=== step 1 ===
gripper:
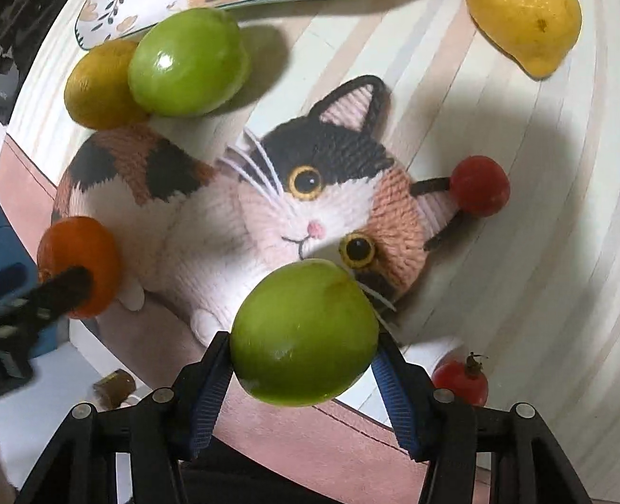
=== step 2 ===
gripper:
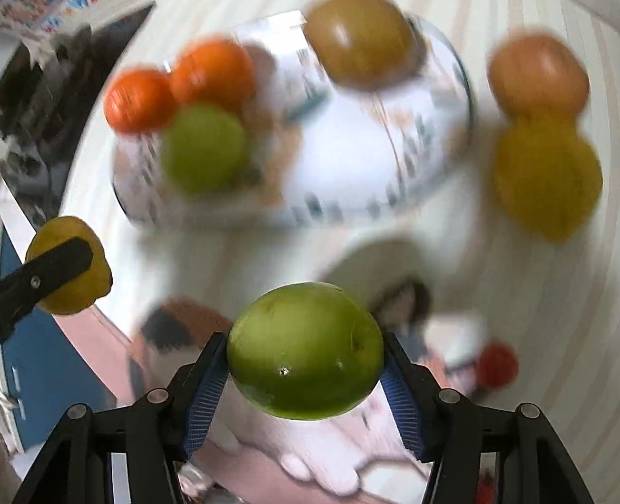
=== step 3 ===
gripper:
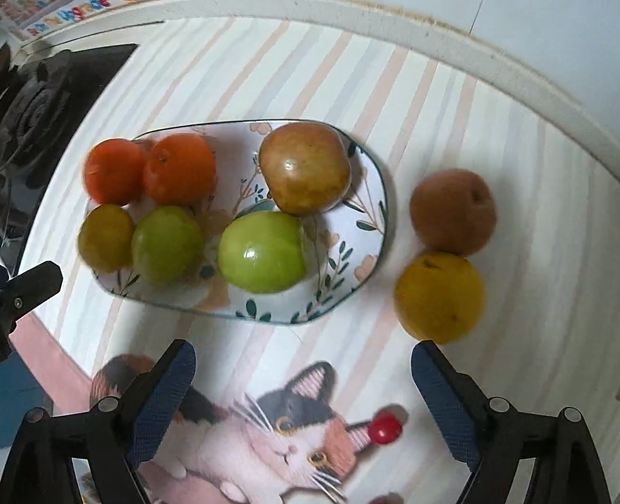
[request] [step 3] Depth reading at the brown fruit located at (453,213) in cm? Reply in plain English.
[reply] Around 16.5 centimeters.
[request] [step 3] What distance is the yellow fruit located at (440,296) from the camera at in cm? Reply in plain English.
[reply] 15.6 centimeters from the camera.
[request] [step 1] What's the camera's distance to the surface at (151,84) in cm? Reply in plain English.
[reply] Its depth is about 9.7 centimeters.
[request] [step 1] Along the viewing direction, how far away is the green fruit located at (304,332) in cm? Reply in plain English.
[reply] Depth: 8.8 centimeters.
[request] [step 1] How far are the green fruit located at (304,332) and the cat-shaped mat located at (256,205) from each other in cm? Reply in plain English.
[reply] Roughly 7.3 centimeters in a straight line.
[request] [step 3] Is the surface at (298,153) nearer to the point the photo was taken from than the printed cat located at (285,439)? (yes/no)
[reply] yes
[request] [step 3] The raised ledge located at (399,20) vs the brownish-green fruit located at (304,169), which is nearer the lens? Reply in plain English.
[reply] It looks like the brownish-green fruit is nearer.
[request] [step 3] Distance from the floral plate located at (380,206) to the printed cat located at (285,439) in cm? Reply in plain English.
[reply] About 19.4 centimeters apart.
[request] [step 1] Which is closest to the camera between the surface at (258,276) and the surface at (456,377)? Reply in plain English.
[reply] I'd say the surface at (456,377).
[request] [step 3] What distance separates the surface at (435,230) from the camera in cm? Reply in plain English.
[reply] Depth: 17.7 centimeters.
